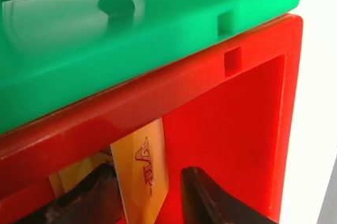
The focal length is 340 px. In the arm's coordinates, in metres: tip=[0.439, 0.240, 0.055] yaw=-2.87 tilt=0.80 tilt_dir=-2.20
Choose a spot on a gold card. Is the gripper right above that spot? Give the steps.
Gold card: pixel (140, 206)
Spot straight below the gripper: (146, 169)
Gap right in the picture ≈ -0.006 m
Gap up in the picture ≈ -0.015 m
Picture right, in the arm's axes = (cos(yaw), sin(yaw)) = (cos(-2.87), sin(-2.87)) = (-0.963, -0.268)
Picture up, in the arm's axes = (-sin(yaw), cos(yaw)) = (0.268, -0.963)
Move = gap right · picture right + gap up · picture up = -0.006 · (-0.963, -0.268) + (-0.015) · (0.268, -0.963) = (0.002, 0.016) m
Target = tip + move = (0.439, 0.240) + (0.002, 0.016) = (0.441, 0.256) m
Distance to move = √(0.002² + 0.016²) = 0.016 m
Lined up (within 0.02 m)? 0.016 < 0.02, so yes
